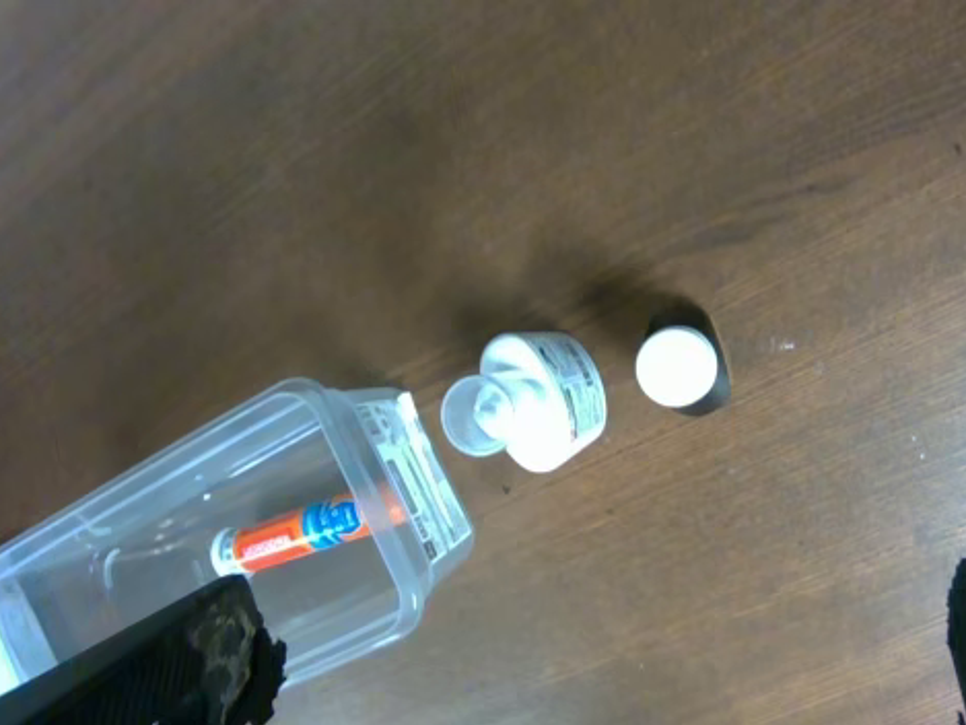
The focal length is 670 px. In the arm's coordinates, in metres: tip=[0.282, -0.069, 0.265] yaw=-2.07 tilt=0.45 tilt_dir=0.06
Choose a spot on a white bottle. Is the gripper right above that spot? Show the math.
White bottle: pixel (526, 410)
Where the gripper would land: (704, 410)
Gap right in the picture ≈ -0.065 m
Gap up in the picture ≈ 0.009 m
Picture right, in the arm's axes = (cos(yaw), sin(yaw)) = (cos(-2.07), sin(-2.07)) = (-0.479, -0.878)
Picture up, in the arm's axes = (-sin(yaw), cos(yaw)) = (0.878, -0.479)
Move = gap right × picture right + gap up × picture up = -0.065 × (-0.479, -0.878) + 0.009 × (0.878, -0.479) = (0.039, 0.053) m
New position = tip + move = (0.282, -0.069) + (0.039, 0.053) = (0.321, -0.016) m
Distance to move = √(0.039² + 0.053²) = 0.066 m
Lined up (within 0.02 m)? 0.066 ≥ 0.02, so no
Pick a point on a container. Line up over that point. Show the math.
Container: pixel (250, 476)
Where the gripper would land: (704, 410)
Gap right in the picture ≈ -0.294 m
Gap up in the picture ≈ -0.056 m
Picture right, in the arm's axes = (cos(yaw), sin(yaw)) = (cos(-2.07), sin(-2.07)) = (-0.479, -0.878)
Picture up, in the arm's axes = (-sin(yaw), cos(yaw)) = (0.878, -0.479)
Move = gap right × picture right + gap up × picture up = -0.294 × (-0.479, -0.878) + (-0.056) × (0.878, -0.479) = (0.092, 0.285) m
New position = tip + move = (0.282, -0.069) + (0.092, 0.285) = (0.374, 0.216) m
Distance to move = √(0.092² + 0.285²) = 0.299 m
Lined up to begin with (within 0.02 m)? 0.299 ≥ 0.02, so no
